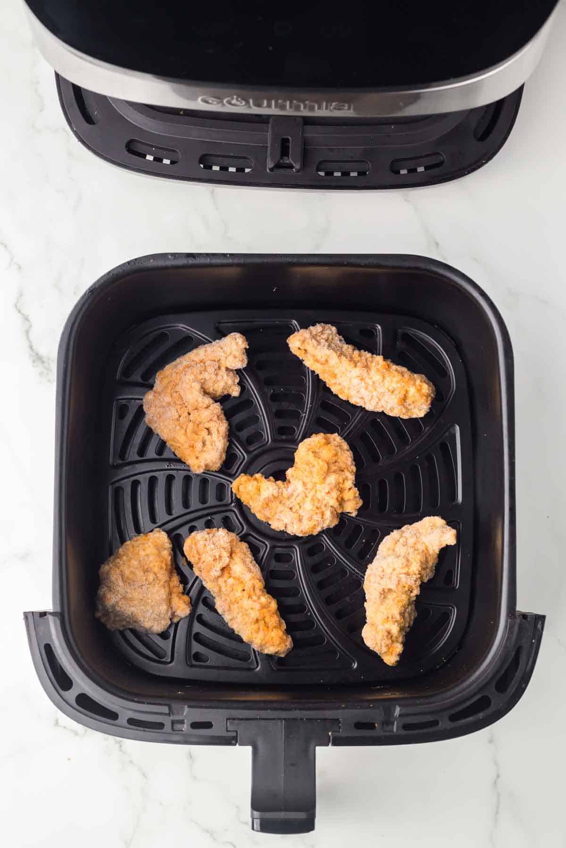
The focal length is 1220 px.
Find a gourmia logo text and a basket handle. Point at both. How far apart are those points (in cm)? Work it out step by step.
Gourmia logo text: at (276, 104), depth ≈ 60.9 cm
Basket handle: at (283, 770), depth ≈ 65.2 cm
Difference in the image plane ≈ 34.5 cm
Depth difference = 65.2 − 60.9 = 4.3 cm
Total distance = √(difference in the image plane² + depth difference²) = √(34.5² + 4.3²) = 34.8 cm
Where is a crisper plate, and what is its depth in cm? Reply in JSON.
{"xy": [270, 447], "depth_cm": 74.7}
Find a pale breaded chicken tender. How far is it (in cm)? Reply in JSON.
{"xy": [362, 373], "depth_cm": 73.1}
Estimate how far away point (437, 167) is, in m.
0.751
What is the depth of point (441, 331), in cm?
75.1
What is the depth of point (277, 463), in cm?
74.7
